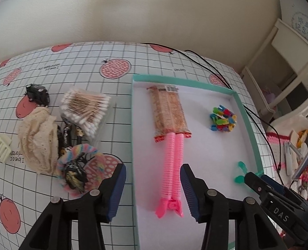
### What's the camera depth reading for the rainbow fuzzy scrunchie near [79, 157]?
14.6 cm, roughly.

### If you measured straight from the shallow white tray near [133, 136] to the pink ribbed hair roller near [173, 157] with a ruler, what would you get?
~6.7 cm

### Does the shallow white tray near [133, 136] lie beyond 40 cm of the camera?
no

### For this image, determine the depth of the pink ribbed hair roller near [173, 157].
Maybe 15.5 cm.

